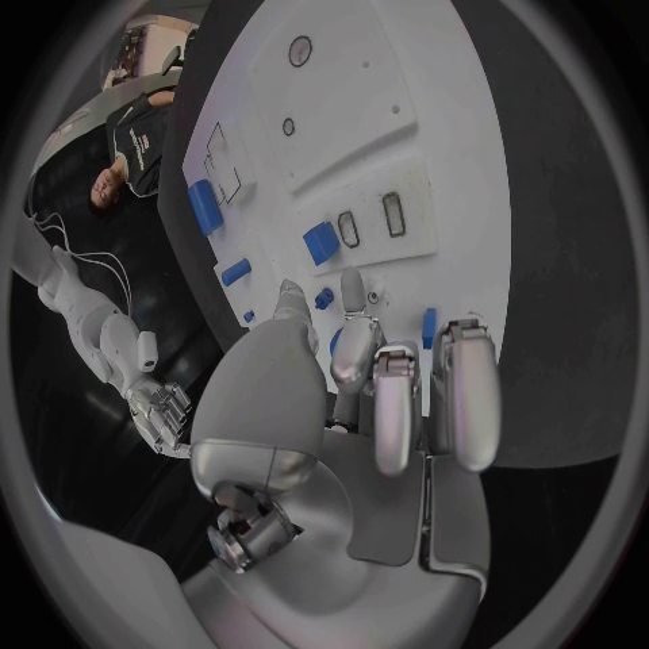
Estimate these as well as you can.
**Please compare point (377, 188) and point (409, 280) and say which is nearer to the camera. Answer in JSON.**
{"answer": "point (377, 188)"}

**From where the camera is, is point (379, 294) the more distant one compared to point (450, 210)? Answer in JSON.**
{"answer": true}

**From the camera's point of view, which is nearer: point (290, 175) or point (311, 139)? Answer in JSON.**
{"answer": "point (311, 139)"}

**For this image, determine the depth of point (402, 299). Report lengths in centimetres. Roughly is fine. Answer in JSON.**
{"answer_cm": 14}

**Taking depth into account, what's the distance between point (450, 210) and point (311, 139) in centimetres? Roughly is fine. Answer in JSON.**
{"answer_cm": 11}

